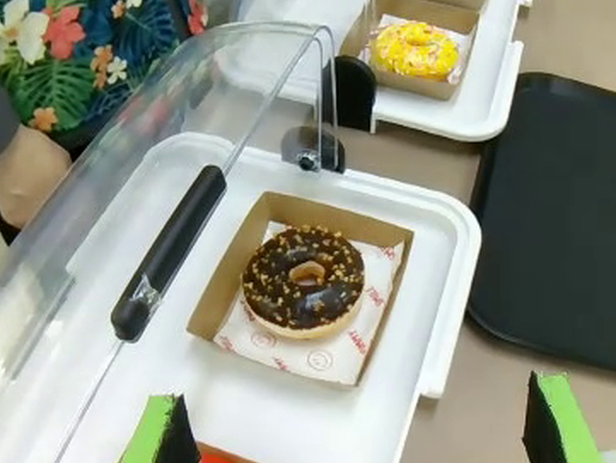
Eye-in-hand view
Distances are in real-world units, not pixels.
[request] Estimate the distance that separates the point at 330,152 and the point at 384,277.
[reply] 4.5 inches
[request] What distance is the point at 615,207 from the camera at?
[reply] 21.3 inches
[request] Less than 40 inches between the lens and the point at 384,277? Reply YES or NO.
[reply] YES
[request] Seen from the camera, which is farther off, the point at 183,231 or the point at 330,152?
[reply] the point at 330,152
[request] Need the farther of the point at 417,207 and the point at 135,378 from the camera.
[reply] the point at 417,207
